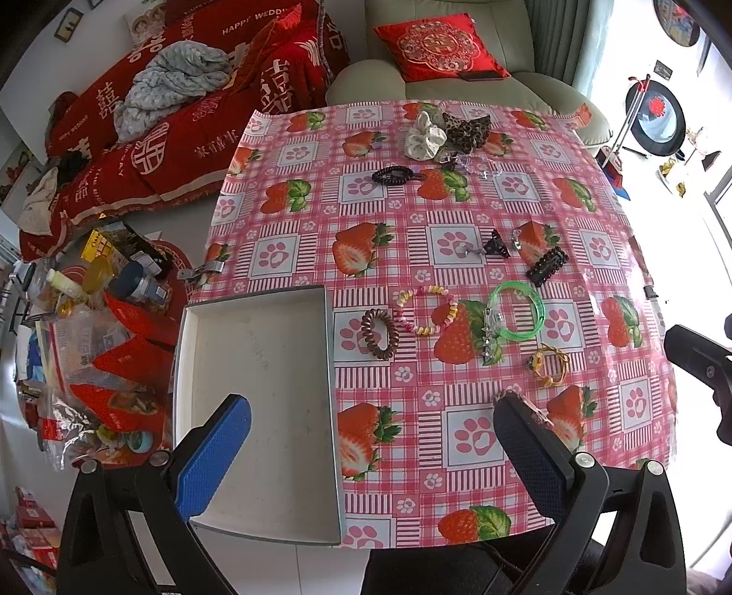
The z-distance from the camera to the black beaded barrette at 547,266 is 34.4cm.
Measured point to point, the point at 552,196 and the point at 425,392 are 38.8cm apart.
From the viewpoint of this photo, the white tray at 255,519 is 25.1cm away.
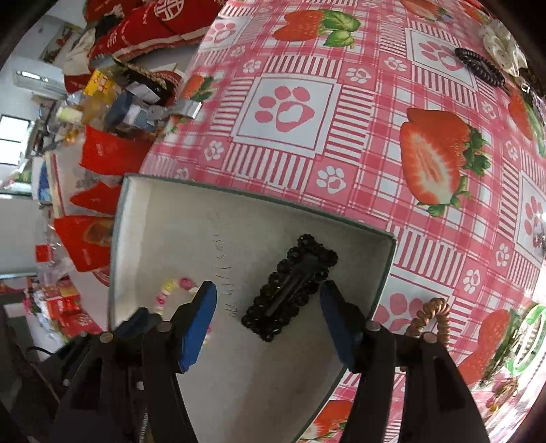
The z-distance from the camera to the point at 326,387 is 10.3cm.
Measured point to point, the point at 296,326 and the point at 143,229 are 16.7cm apart.
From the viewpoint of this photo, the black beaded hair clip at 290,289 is 12.9cm away.
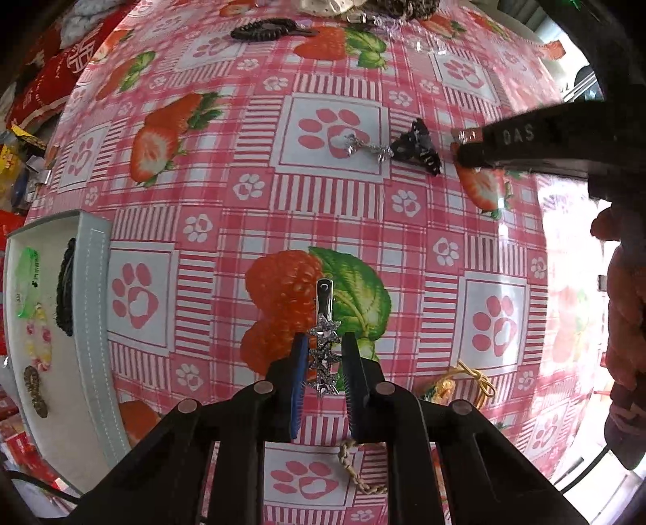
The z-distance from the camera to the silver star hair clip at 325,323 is 12.2cm.
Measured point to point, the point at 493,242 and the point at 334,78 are 17.6cm apart.
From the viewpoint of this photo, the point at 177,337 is 13.5cm away.
